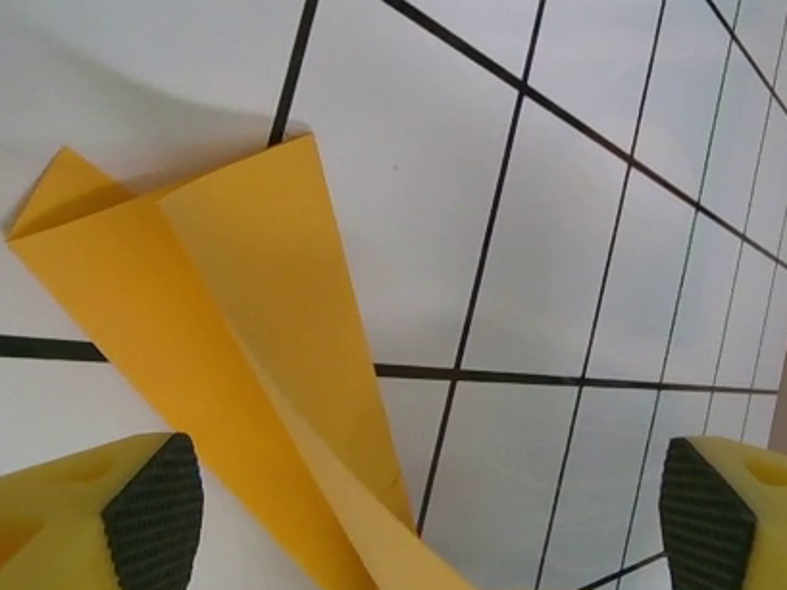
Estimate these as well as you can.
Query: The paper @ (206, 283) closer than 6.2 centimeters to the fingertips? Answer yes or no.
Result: No
